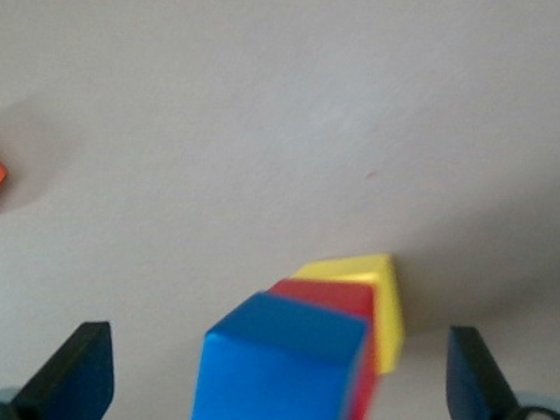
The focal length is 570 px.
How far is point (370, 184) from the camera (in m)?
0.33
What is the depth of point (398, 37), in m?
0.32
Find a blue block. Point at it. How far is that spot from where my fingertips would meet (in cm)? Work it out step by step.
Where the fingertips would meet: pixel (285, 341), depth: about 16.4 cm
Blue block: pixel (273, 403), depth: about 16.3 cm
Forward = object depth - fingertip depth = 16.3 - 16.4 = -0.1 cm
Right of the fingertips: about -0.4 cm
Down from the fingertips: about 1.8 cm
Distance = sqrt(forward^2 + right^2 + down^2) = sqrt((-0.1)^2 + (-0.4)^2 + 1.8^2) = 1.8 cm
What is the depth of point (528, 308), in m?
0.31
